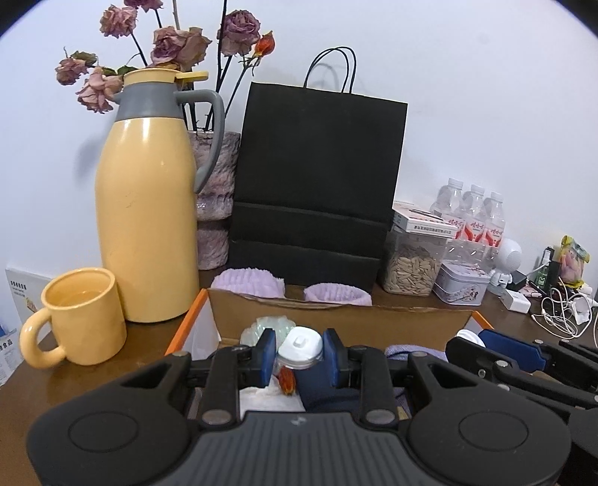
(1) depth check: pixel [275, 199] beyond pixel [98, 447]? Return a boolean.
Solution: True
(2) If I'm looking through this camera, how far away is pixel [442, 214]? Tell me briefly.
Solution: Pixel [442, 214] sits 0.502 m from the camera.
(3) Checking: how far is pixel [195, 195] from my camera right now? Tell me briefly.
Solution: The distance from the camera to pixel [195, 195] is 0.322 m.
(4) Pixel [308, 68] or pixel [149, 281]: which one is farther away from the camera? Tell me briefly.
Solution: Seen from the camera, of pixel [308, 68] and pixel [149, 281] the further one is pixel [308, 68].
